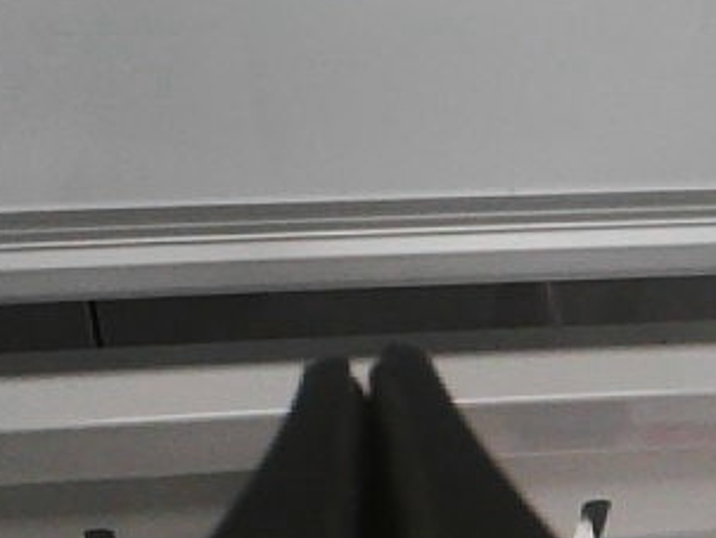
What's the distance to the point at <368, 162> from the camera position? 23.0 centimeters from the camera.
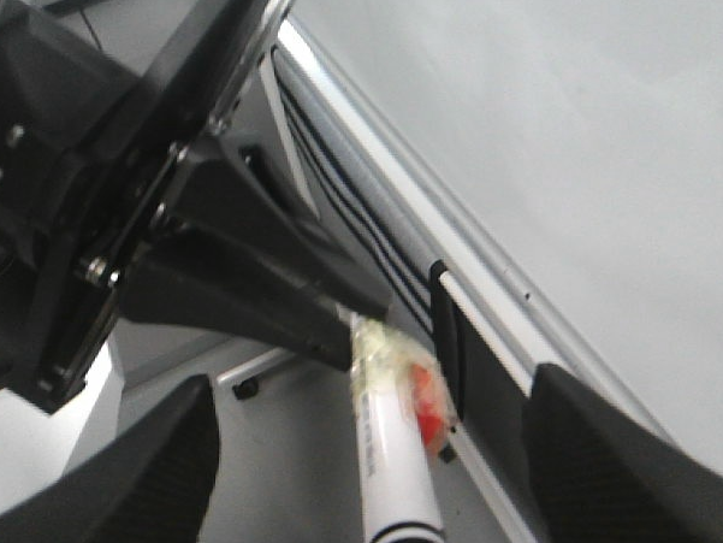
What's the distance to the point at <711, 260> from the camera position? 19.3 centimeters from the camera.
